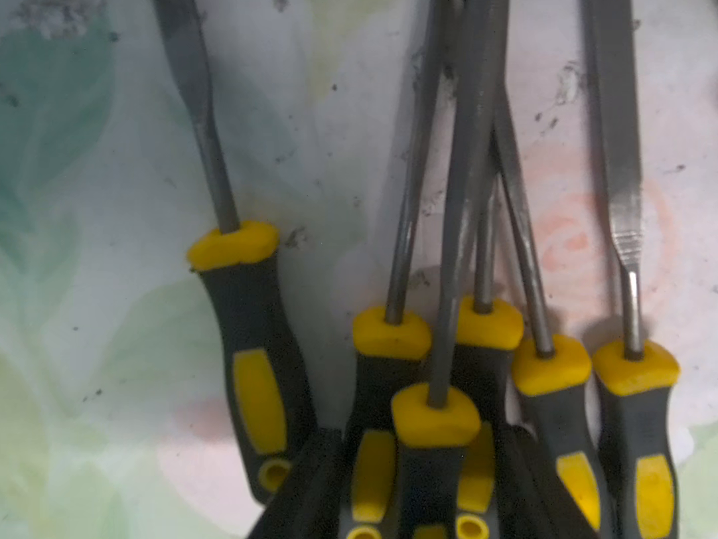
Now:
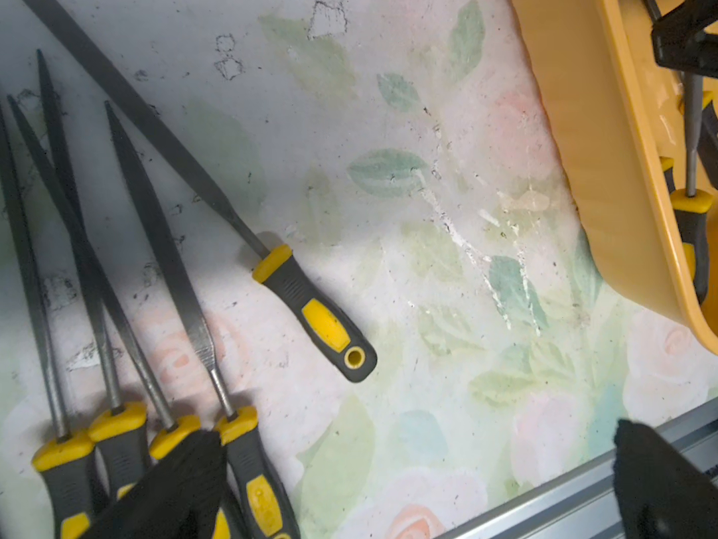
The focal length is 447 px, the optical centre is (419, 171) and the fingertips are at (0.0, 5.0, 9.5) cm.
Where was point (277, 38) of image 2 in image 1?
out of view
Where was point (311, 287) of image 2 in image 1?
out of view
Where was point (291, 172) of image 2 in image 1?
out of view
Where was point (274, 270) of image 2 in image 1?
out of view
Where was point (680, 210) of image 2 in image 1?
out of view
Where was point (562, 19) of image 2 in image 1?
out of view
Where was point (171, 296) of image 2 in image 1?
[592, 131]
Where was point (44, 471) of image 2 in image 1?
[363, 357]
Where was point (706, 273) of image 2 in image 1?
out of view
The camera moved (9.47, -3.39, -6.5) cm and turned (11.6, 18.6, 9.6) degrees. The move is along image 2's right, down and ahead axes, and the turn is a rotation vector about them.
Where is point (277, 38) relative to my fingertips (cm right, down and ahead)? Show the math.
Match in image 1: out of view, so can't triangulate
Depth by eye: about 17.1 cm
Right of the camera: about -5.4 cm
Down from the camera: about -4.8 cm
From the fingertips = (right, down, depth) - fingertips = (-5.4, -4.8, 17.1) - (0.0, 5.0, 9.5) = (-5.4, -9.8, 7.6) cm
If I closed now, would that point be between the fingertips? no
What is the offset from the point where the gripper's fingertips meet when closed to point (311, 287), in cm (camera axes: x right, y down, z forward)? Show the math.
Match in image 1: out of view, so can't triangulate
Depth by eye: about 17.2 cm
Right of the camera: about -4.2 cm
Down from the camera: about 4.2 cm
From the fingertips = (right, down, depth) - fingertips = (-4.2, 4.2, 17.2) - (0.0, 5.0, 9.5) = (-4.2, -0.8, 7.7) cm
If I closed now, would that point be between the fingertips? no
